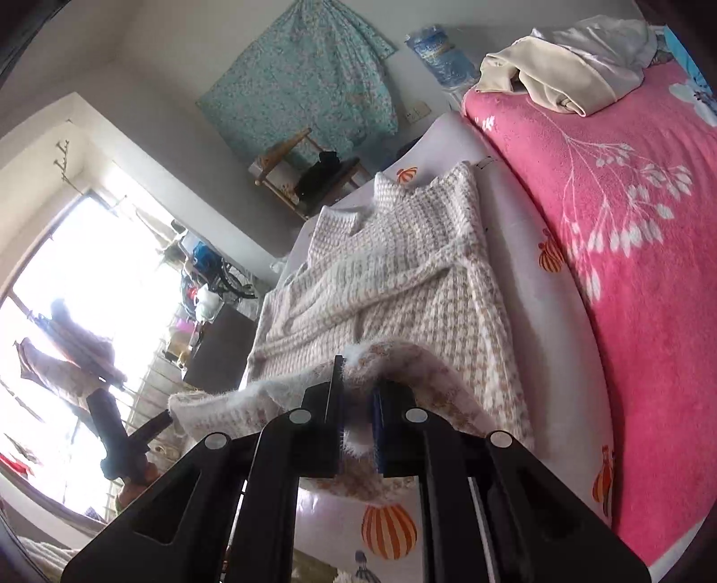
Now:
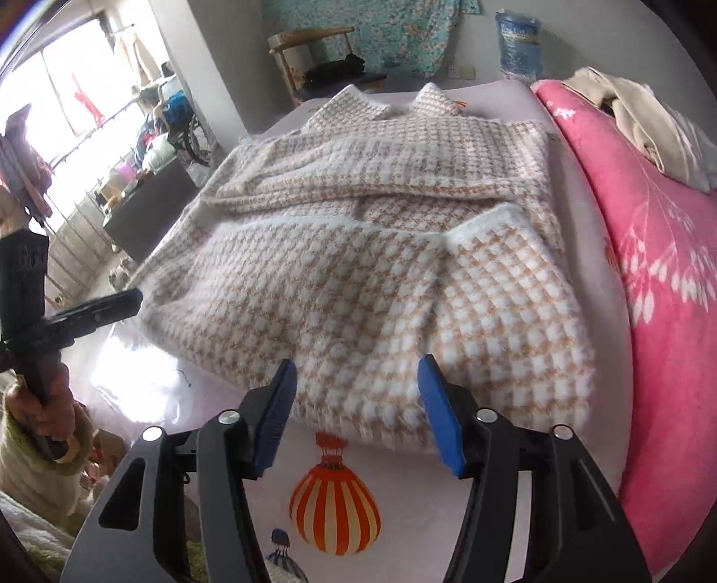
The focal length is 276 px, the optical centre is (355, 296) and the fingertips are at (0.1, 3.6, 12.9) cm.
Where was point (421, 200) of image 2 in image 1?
[396, 297]
